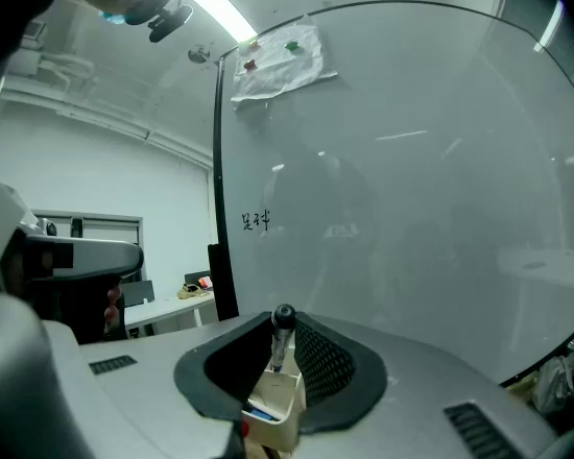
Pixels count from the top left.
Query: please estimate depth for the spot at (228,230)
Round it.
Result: 10 inches
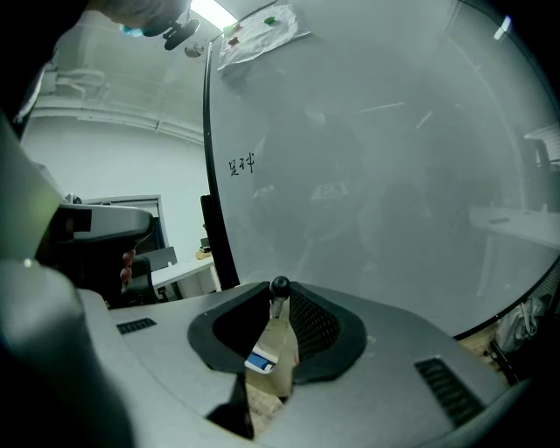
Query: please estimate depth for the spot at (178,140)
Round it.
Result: 73 inches
